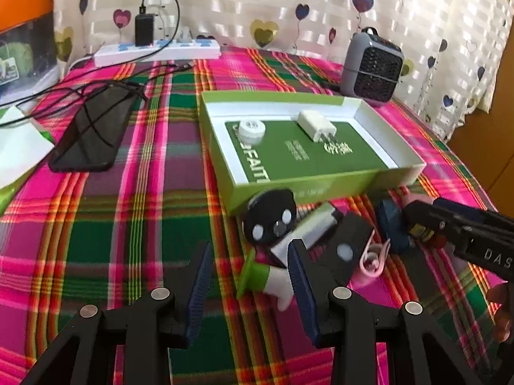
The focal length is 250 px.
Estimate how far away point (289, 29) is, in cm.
51.4
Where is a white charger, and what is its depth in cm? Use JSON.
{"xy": [315, 124], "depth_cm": 26.9}
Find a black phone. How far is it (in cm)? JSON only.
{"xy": [93, 130], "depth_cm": 22.3}
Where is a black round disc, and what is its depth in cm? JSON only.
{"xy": [270, 217], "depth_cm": 16.9}
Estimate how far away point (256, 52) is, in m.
0.519
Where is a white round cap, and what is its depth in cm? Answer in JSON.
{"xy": [251, 130], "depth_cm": 24.1}
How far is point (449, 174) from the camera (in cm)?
30.1
